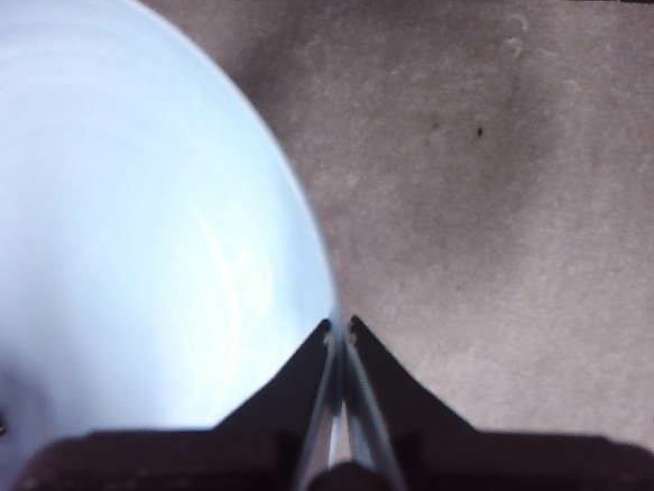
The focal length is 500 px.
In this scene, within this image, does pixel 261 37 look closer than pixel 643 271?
No

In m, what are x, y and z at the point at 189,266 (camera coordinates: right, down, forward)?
(-0.045, 0.007, 0.165)

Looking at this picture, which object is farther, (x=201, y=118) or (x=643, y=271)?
(x=643, y=271)

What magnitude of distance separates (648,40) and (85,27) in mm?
249

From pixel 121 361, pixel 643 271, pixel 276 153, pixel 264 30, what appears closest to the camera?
pixel 276 153

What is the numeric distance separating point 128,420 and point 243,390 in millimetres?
49

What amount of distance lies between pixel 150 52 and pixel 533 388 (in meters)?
0.237

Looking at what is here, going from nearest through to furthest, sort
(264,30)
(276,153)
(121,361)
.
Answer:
(276,153)
(121,361)
(264,30)

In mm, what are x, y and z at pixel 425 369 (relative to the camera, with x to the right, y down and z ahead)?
(55, 70, 284)

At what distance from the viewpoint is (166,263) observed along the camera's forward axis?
0.168 m

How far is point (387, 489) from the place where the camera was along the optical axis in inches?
2.74

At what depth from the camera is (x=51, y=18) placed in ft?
0.540

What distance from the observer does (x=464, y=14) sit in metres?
0.271

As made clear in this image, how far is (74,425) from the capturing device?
18.7cm

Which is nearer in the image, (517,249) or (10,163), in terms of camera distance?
(10,163)

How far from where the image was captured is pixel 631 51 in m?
0.244

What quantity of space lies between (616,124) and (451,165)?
0.082 metres

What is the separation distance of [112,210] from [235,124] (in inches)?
2.11

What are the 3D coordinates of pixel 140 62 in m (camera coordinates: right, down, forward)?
(-0.059, -0.058, 0.161)

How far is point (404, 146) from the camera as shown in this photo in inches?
11.20

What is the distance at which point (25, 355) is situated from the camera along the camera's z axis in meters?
0.191

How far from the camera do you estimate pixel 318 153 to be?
0.302 metres

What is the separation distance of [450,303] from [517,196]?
0.068m
